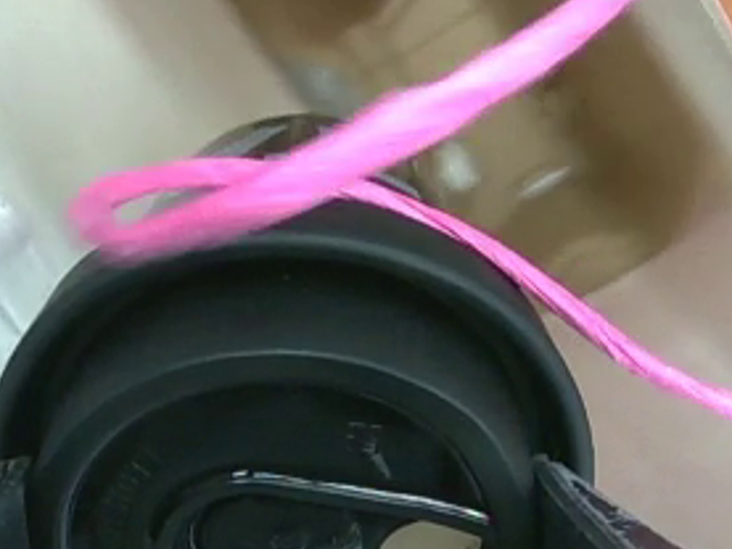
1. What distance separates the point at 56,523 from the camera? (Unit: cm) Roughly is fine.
13 cm
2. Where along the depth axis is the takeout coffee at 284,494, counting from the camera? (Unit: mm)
130 mm
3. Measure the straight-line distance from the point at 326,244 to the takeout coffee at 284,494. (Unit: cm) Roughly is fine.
3 cm
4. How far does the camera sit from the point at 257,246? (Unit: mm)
128 mm
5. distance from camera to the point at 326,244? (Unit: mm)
128 mm
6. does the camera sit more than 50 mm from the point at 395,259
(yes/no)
Yes
